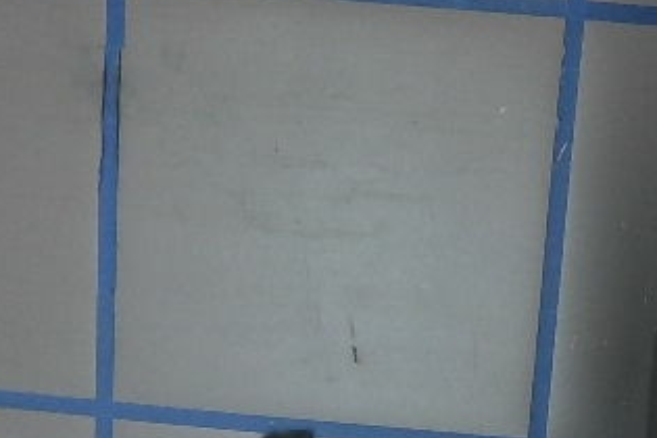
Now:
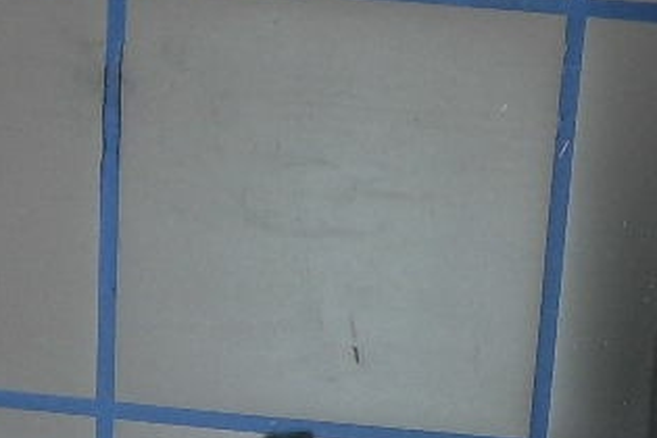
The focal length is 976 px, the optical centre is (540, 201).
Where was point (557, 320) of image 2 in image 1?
[556, 320]
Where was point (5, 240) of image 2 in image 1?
[5, 242]
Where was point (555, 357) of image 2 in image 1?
[554, 358]
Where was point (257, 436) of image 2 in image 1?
[257, 436]
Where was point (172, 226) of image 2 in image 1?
[171, 227]
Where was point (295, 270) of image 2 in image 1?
[294, 271]
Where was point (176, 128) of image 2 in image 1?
[175, 129]
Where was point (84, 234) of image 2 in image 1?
[84, 236]
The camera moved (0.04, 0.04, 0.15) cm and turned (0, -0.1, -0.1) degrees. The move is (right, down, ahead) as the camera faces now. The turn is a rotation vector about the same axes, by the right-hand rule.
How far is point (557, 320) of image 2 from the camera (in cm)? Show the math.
In image 1: (556, 320)
Lens distortion: small
Corrected for the turn = (556, 320) rotated by (0, 0.1, 0.1) degrees = (557, 320)
Disparity in x = 557 − 557 = 0 px, too small to triangulate
Estimated depth ≈ 51.9 cm
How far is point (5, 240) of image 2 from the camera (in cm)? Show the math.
In image 1: (5, 242)
Lens distortion: small
Corrected for the turn = (5, 242) rotated by (0, 0.1, 0.1) degrees = (7, 241)
Disparity in x = 7 − 5 = 2 px, too small to triangulate
Estimated depth ≈ 52.4 cm
